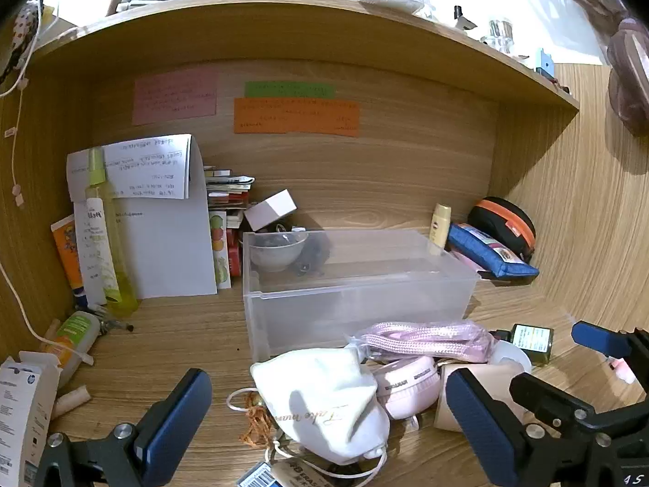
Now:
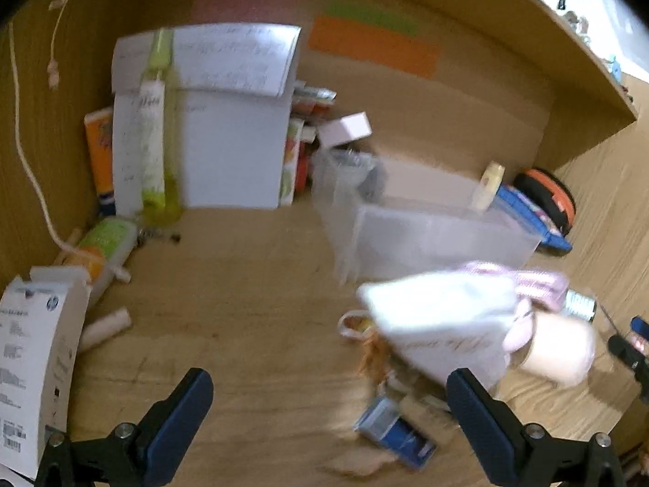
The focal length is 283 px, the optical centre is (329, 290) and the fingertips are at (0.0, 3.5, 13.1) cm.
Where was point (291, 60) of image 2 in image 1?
[189, 166]
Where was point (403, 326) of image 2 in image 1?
[272, 401]
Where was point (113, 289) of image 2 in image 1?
[80, 370]
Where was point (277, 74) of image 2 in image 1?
[180, 180]
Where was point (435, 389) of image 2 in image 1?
[312, 456]
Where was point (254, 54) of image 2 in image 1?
[162, 164]
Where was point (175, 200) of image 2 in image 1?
[130, 295]
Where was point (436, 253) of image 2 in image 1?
[356, 319]
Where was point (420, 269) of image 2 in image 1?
[336, 337]
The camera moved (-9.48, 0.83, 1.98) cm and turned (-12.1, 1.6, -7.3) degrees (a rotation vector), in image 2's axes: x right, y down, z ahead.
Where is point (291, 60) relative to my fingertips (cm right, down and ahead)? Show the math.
In image 1: (189, 166)
Lens distortion: too large to triangulate
Depth ≈ 18.5 cm
Right of the camera ≈ -3.3 cm
Down from the camera ≈ -20.0 cm
From the fingertips = (right, down, depth) - fingertips = (-3.3, -20.0, 18.5) - (0.0, 3.5, 13.1) = (-3.3, -23.5, 5.4) cm
Would closing now pinch that exact spot? no
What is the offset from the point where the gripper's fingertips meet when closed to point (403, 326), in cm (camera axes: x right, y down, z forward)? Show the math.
In image 1: (272, 401)
Lens distortion: small
Corrected for the turn = (272, 401) rotated by (12.1, -1.6, 7.3) degrees = (258, 329)
Shift in x = 258 - 403 = -145 px
Pixels from centre = 258 - 329 = -71 px
Depth = (focal length * move right - pixels from centre * move ahead) / shift = (283 * (-9.48) - (-71) * 1.98) / (-145) = (-2682.84 - (-140.58)) / (-145) = -2542.26 / (-145) = 17.5 cm
Right of the camera = (x - centre x) * depth / focal length = (403 - 329) * 17.5 / 283 = 4.6 cm
Down from the camera = (y - centre y) * depth / focal length = (326 - 290) * 17.5 / 283 = 2.2 cm
From the fingertips = (right, down, depth) - fingertips = (4.6, 2.2, 17.5) - (0.0, 3.5, 13.1) = (4.6, -1.3, 4.4) cm
Would closing now pinch that exact spot? no
